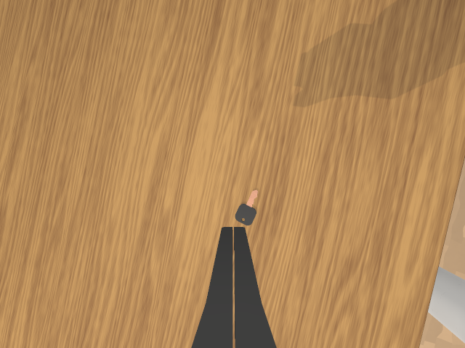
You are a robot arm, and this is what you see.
Which way is the key from the fingertips, left or right, and how far?
right by 1.6 centimetres
Checking alignment with the spot at (319,87): does the arm go left or right?
(A) right
(B) left
A
tcp to the spot at (319,87) along the approach axis, how far
(A) 9.5 centimetres
(B) 5.9 centimetres
(C) 15.3 centimetres
C
Along the gripper's pointing direction, would the key lie beyond a 5 centimetres advance?
(A) Yes
(B) No
A
Along the approach direction, how far must the gripper still advance to reach the spot at (447,189)?
(A) 7.4 centimetres
(B) 3.9 centimetres
A
how far ahead of the gripper tips is the spot at (309,320) along its axis
1.7 centimetres
How big is the sideways gap from the hand to the spot at (447,189), and which way?
(A) left by 20.6 centimetres
(B) right by 20.6 centimetres
B
